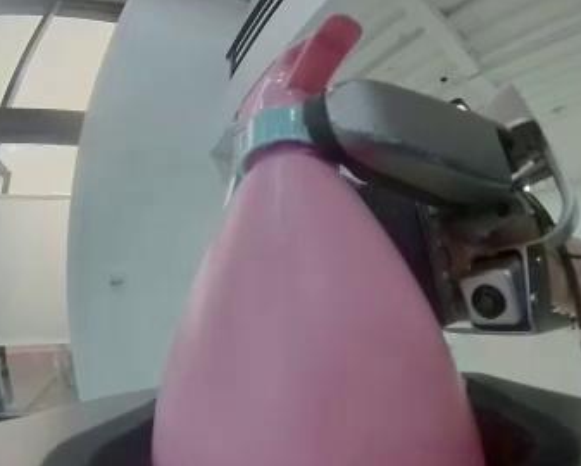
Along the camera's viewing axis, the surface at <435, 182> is 0.071 meters out.
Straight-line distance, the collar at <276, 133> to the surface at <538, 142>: 0.114 meters.
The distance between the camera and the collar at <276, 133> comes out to 0.082 meters.
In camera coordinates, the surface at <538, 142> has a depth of 0.084 meters.
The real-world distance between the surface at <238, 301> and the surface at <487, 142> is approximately 0.089 meters.
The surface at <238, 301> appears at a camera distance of 0.055 meters.
